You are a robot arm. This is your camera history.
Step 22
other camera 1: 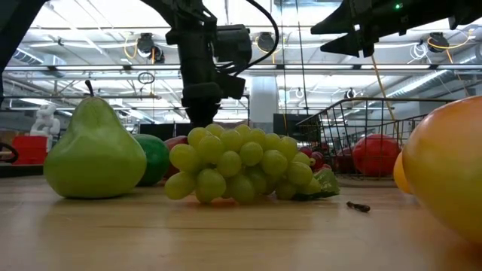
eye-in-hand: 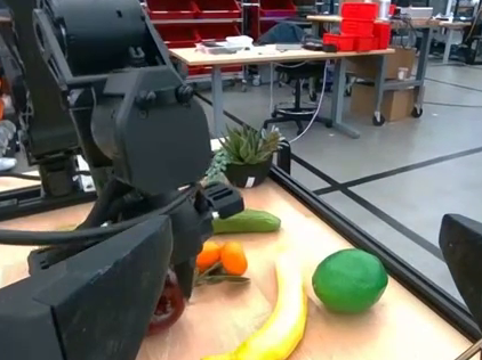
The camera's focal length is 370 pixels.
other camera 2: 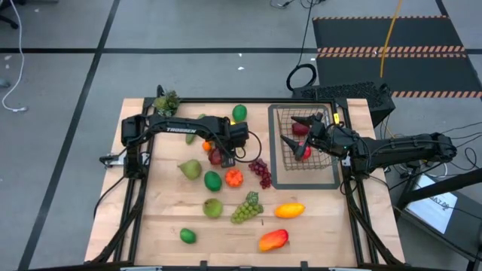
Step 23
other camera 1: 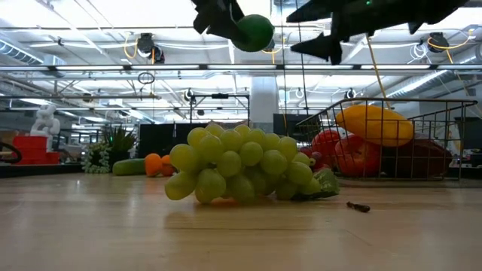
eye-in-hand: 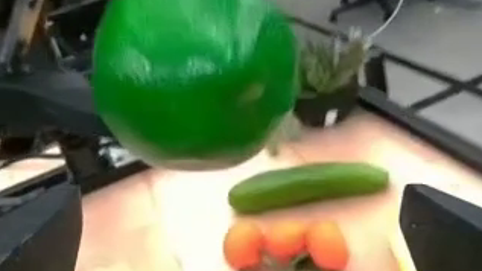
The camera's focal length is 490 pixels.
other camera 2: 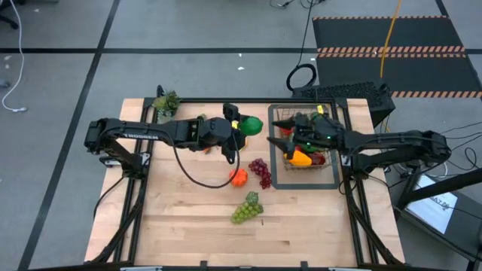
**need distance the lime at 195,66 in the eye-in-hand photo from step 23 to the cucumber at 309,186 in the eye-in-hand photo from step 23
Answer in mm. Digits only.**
402

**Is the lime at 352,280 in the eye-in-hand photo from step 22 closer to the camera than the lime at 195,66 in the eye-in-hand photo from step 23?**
no

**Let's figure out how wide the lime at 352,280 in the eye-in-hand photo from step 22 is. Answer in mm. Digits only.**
78

